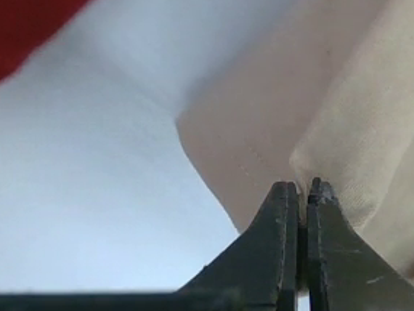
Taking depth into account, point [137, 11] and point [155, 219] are 9.1 cm apart.
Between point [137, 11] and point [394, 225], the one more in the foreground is point [137, 11].
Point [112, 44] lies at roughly 21.3 cm from the camera.
